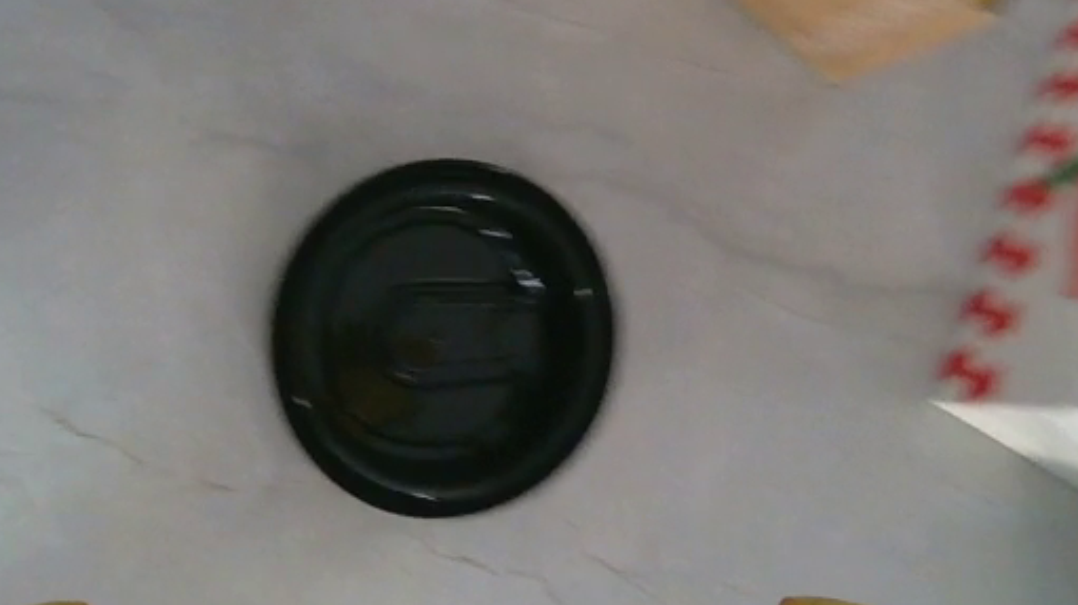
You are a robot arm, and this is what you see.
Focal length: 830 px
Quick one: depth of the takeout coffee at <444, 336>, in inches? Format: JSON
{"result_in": 8.9}
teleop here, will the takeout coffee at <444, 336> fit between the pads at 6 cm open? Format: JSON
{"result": false}
